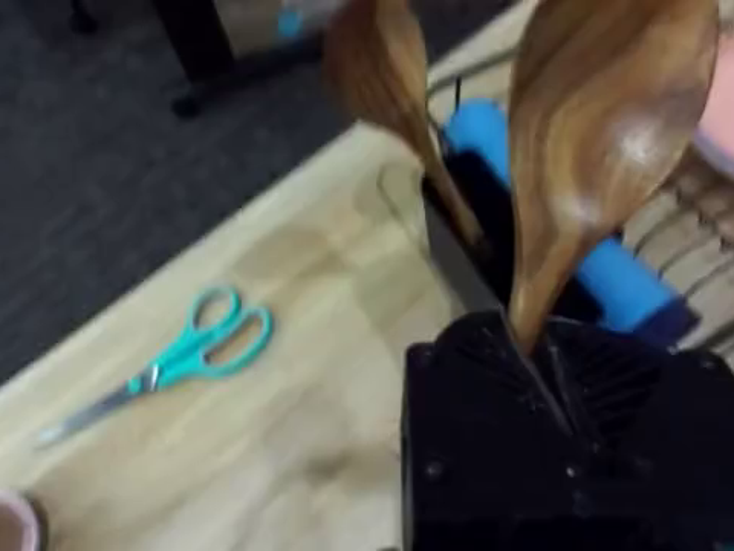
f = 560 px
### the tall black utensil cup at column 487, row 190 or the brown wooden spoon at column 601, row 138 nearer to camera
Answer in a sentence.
From the camera's viewpoint, the closer of the tall black utensil cup at column 487, row 190 and the brown wooden spoon at column 601, row 138 is the brown wooden spoon.

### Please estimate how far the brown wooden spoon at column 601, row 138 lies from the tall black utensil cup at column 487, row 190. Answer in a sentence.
The direct distance between the brown wooden spoon at column 601, row 138 and the tall black utensil cup at column 487, row 190 works out to 24.1 cm.

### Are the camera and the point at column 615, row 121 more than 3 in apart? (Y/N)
Y

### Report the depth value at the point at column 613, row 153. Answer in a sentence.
From the viewpoint of this photo, the point at column 613, row 153 is 17.5 cm away.

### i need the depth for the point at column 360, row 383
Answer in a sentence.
The point at column 360, row 383 sits 46.5 cm from the camera.

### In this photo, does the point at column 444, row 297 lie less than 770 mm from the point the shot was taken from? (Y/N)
Y

